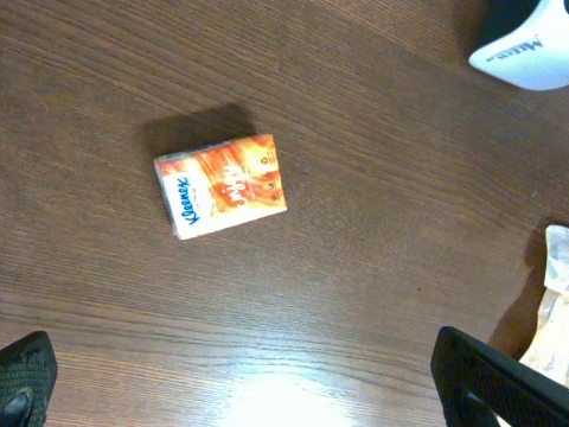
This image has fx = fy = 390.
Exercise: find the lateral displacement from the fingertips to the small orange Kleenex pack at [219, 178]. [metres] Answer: Left by 0.016 metres
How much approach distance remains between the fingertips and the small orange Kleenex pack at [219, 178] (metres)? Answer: Approx. 0.155 metres
